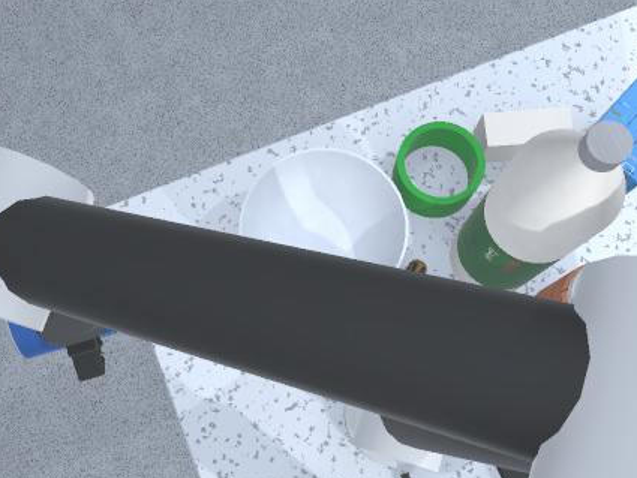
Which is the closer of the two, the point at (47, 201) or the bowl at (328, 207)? the point at (47, 201)
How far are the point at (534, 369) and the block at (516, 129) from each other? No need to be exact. approximately 56 cm
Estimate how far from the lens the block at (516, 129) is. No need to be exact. approximately 76 cm
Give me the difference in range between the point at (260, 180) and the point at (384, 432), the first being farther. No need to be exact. approximately 15 cm
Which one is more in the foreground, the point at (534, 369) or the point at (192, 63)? the point at (534, 369)
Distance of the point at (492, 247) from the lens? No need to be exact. approximately 63 cm
